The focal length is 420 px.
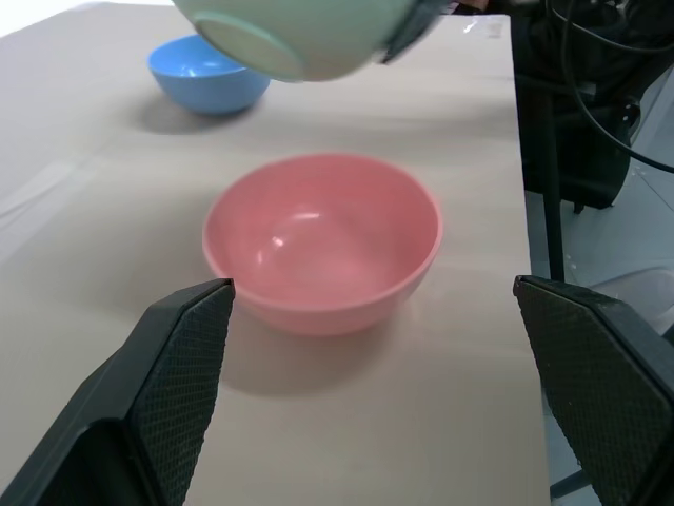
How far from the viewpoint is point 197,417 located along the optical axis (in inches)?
3.01

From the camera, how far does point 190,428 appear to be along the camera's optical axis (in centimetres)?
7.3

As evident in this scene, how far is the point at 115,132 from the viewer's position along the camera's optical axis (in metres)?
0.413

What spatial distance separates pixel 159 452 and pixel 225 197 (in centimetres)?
21.4

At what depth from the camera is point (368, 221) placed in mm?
284

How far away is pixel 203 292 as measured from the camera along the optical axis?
0.279ft

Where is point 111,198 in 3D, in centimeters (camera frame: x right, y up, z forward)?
(-18.5, 4.6, 33.8)

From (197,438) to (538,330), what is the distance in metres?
0.074

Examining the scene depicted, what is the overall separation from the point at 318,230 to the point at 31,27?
2.281 feet

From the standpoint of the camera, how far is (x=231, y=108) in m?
0.421

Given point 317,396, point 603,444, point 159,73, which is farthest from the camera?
point 159,73

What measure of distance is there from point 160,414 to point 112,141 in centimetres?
41.1

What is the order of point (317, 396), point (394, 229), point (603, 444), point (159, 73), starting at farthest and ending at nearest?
point (159, 73), point (394, 229), point (317, 396), point (603, 444)

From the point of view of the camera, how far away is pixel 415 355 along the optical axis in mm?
228

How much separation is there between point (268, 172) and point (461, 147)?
0.630 feet

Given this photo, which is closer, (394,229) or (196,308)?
(196,308)

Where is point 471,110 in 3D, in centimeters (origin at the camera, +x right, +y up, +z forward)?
(13.8, 15.0, 42.7)

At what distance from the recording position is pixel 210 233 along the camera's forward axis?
0.241 metres

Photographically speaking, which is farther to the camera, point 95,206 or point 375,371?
point 95,206

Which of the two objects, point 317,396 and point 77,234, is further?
point 77,234

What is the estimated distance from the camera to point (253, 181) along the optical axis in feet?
0.906

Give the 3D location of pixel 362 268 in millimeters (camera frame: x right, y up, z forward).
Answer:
(16, -8, 265)
